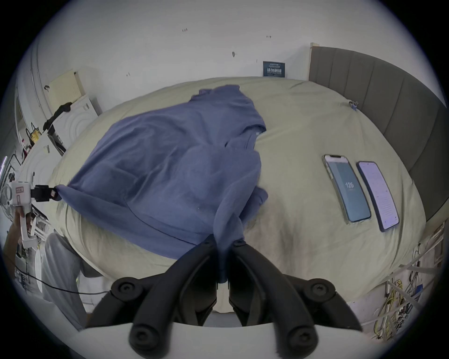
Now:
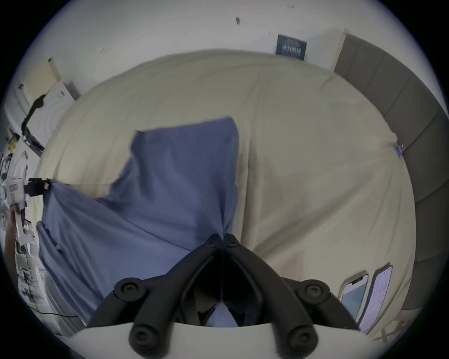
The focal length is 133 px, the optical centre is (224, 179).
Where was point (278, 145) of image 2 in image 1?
[262, 109]
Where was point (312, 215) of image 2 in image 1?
[283, 126]
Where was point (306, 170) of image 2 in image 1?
[277, 115]
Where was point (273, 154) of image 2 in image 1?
[260, 111]
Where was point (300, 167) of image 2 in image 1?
[274, 114]
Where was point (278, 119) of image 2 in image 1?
[262, 102]
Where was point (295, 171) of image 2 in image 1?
[271, 115]
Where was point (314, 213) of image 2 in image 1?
[284, 126]
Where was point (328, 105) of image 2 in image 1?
[292, 96]
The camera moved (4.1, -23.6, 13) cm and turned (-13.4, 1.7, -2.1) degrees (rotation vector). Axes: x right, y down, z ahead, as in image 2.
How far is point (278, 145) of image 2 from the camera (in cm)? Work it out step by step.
In image 1: (262, 109)
Lens distortion: too large to triangulate
Estimated depth ≈ 16.9 cm
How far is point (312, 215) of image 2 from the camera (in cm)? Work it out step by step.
In image 1: (283, 126)
Lens distortion: too large to triangulate
Estimated depth ≈ 13.1 cm
